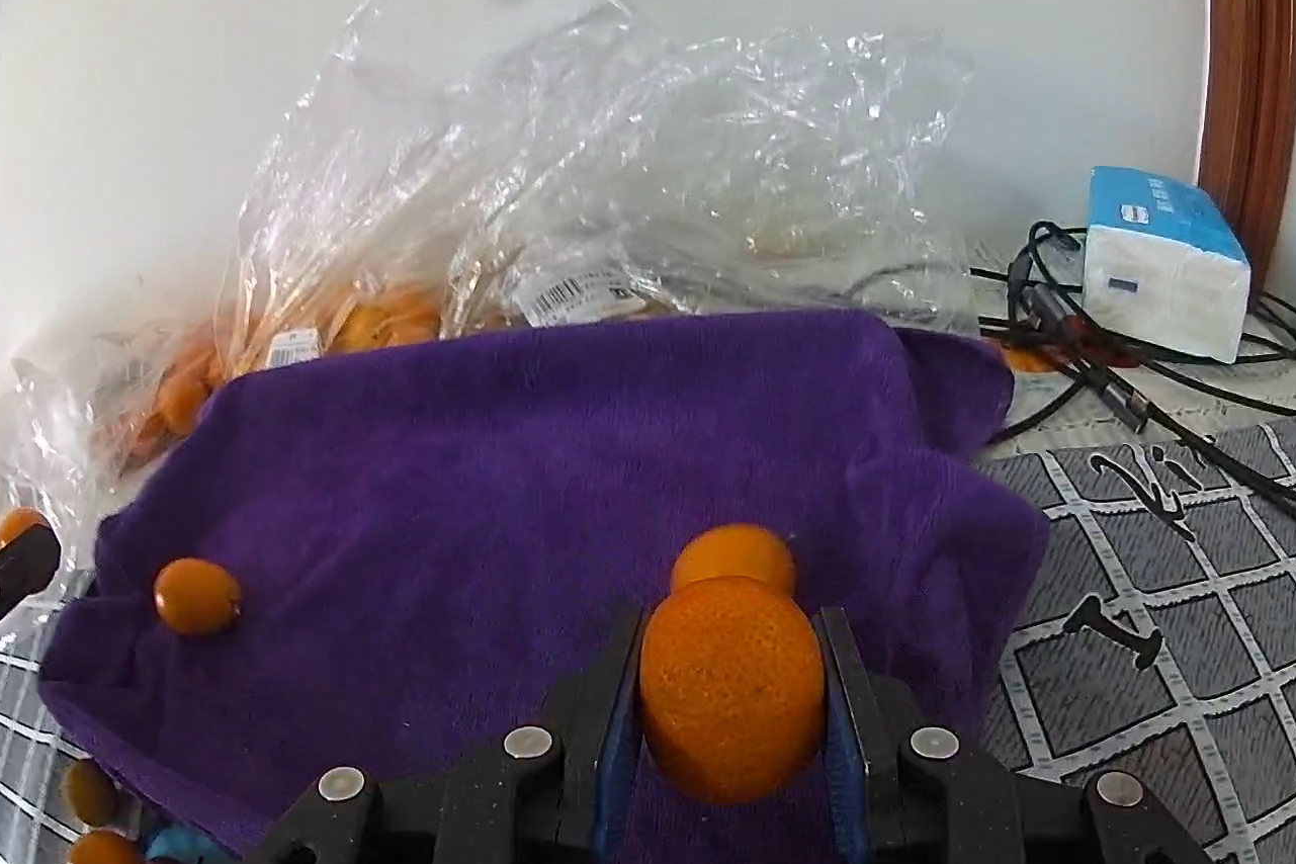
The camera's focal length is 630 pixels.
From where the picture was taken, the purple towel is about 9 inches away.
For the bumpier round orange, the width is 1 inch.
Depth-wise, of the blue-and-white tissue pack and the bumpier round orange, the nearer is the bumpier round orange.
